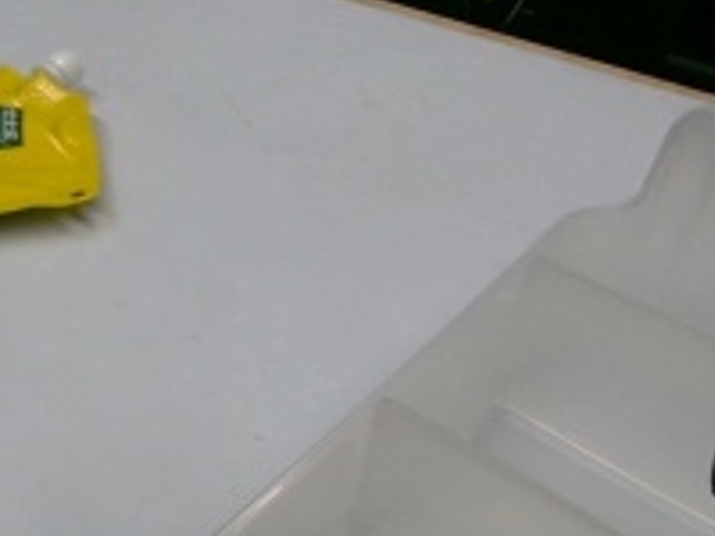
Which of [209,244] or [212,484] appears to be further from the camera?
[209,244]

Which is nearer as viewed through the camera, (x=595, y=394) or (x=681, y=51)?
(x=595, y=394)

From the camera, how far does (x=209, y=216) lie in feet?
1.131

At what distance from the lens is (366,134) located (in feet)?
1.344

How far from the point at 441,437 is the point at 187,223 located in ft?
0.662

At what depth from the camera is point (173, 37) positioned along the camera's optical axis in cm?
50.1

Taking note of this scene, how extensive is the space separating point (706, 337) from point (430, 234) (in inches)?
5.83

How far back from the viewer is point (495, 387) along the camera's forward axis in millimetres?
253

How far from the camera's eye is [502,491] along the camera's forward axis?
0.164 meters

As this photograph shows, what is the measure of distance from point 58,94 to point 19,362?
0.582 feet

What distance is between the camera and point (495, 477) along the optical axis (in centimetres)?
16.4

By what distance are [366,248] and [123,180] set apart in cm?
12.4

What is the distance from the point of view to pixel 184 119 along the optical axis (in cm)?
41.3

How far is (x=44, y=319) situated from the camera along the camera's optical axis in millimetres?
285

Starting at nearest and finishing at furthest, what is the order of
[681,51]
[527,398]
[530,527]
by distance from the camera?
[530,527]
[527,398]
[681,51]

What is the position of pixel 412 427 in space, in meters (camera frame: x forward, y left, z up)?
(0.173, -0.012, -0.035)

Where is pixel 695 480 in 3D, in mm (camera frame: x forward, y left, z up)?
(233, -97, -62)

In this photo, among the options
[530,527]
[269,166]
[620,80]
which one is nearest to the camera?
[530,527]

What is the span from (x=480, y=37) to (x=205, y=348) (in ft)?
1.070

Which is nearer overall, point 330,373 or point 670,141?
point 670,141

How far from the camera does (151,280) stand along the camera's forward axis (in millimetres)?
307

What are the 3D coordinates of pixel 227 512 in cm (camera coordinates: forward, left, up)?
(22.5, 3.9, -7.3)

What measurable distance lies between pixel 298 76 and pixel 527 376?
268 mm
